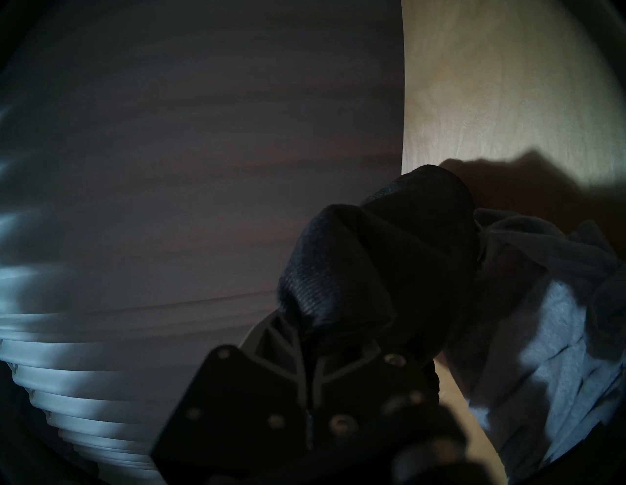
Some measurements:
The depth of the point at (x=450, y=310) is 0.129 metres.
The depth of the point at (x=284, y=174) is 0.782 metres.
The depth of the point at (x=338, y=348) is 0.085 metres.
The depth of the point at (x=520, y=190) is 0.157 metres.
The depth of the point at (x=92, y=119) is 0.580 metres.
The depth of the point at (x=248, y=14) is 0.568 metres.
